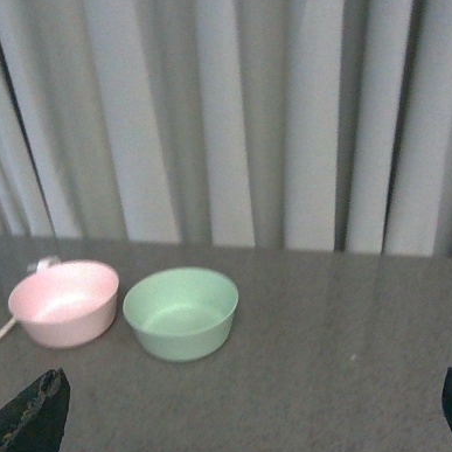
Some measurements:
axial distance tip to the round green plastic bowl at pixel (179, 310) (cm) ... 36
left or right the round green plastic bowl at pixel (179, 310) ... left
